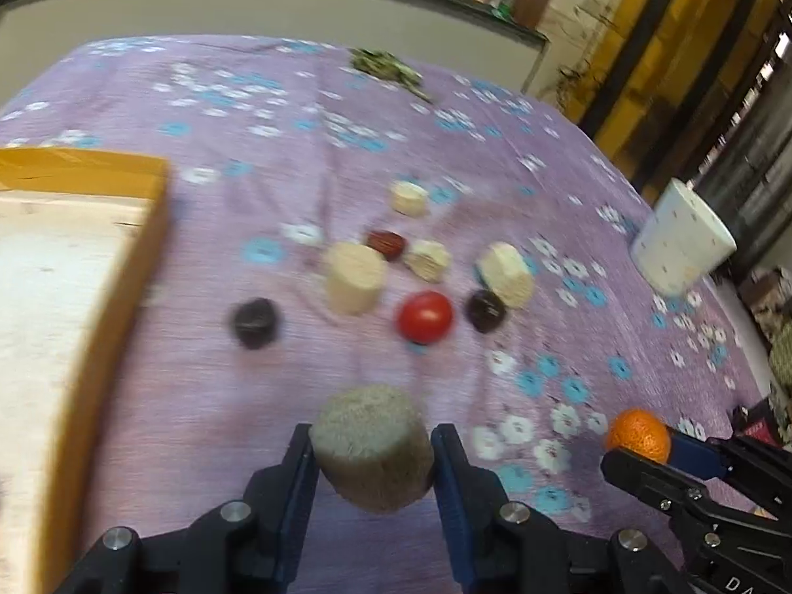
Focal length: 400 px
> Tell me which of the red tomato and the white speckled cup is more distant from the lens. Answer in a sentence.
In this photo, of the red tomato and the white speckled cup, the more distant one is the white speckled cup.
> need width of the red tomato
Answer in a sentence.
For the red tomato, the width is 1.1 in.
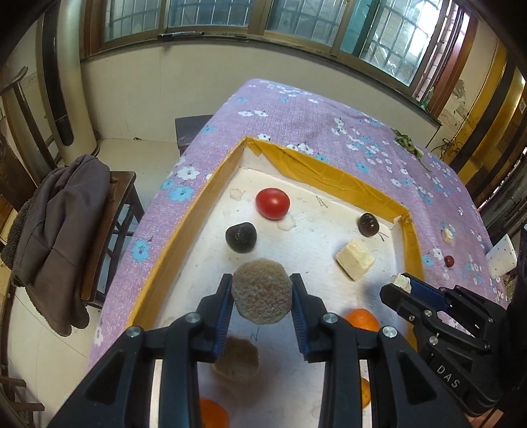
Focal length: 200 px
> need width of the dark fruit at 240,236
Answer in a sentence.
For the dark fruit at 240,236, the width is 1.0 in.
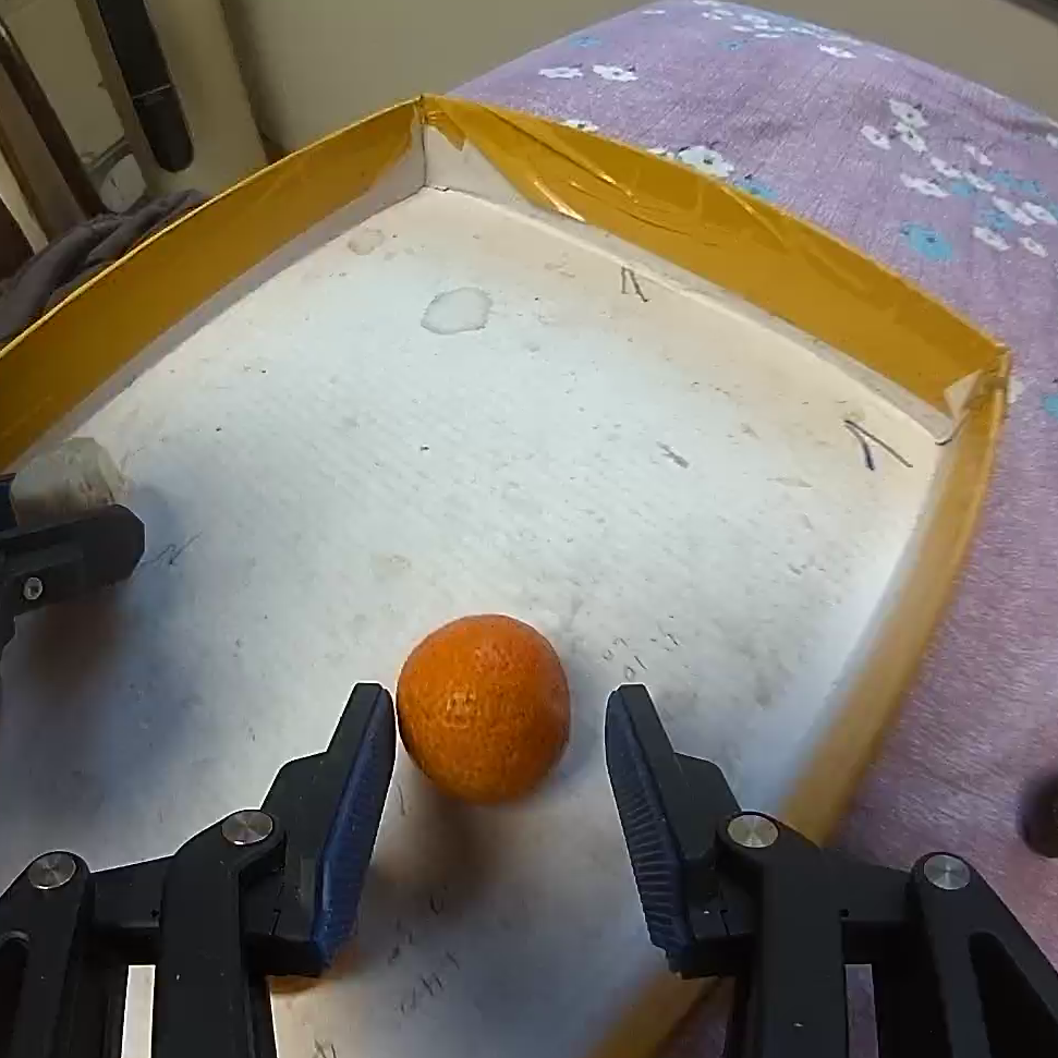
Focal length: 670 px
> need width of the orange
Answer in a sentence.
For the orange, the width is 1.1 in.
